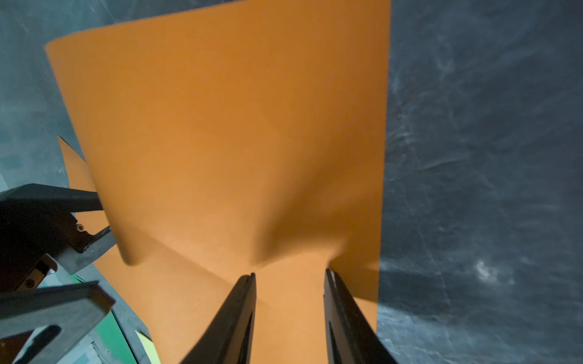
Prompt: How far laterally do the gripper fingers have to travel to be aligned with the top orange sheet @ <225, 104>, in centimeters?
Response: 2.6 to the left

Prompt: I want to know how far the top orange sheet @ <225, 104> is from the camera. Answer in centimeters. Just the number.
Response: 8.4

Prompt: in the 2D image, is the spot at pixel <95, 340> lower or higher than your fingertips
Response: lower

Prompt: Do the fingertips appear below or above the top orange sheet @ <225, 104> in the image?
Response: below

